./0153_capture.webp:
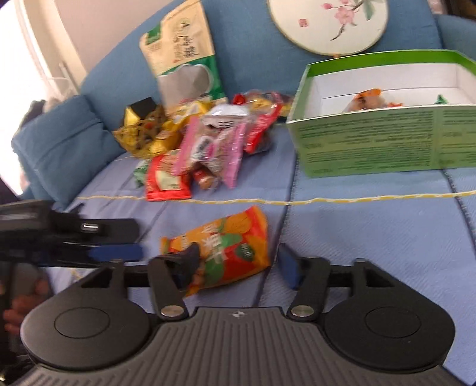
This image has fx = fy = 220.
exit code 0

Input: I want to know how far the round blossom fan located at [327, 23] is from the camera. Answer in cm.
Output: 25.8 cm
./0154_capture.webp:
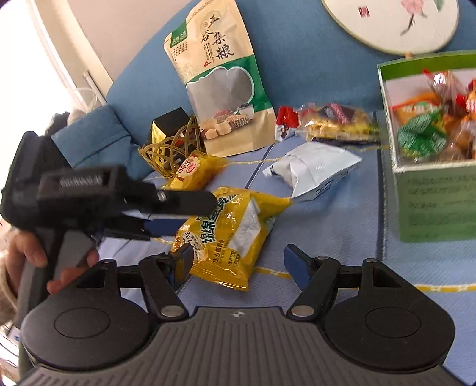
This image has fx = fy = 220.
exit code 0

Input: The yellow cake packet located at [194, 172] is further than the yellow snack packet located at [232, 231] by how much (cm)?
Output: 13.3 cm
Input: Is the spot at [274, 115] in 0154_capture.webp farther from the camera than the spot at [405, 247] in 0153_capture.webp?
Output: yep
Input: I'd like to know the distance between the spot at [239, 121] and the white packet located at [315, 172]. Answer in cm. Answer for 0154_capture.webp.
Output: 18.9 cm
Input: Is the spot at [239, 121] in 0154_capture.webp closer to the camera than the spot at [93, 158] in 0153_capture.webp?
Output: yep
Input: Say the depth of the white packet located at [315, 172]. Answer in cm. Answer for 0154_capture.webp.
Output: 17.4 cm
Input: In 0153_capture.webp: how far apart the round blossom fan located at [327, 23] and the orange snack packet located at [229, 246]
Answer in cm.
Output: 36.5 cm
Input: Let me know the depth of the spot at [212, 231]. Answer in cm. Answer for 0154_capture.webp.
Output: 16.3 cm
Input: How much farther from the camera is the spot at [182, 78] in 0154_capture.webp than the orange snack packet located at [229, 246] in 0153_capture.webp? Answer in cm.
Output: 20.3 cm
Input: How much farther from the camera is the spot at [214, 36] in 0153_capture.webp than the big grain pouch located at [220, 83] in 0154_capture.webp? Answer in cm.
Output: 5.2 cm
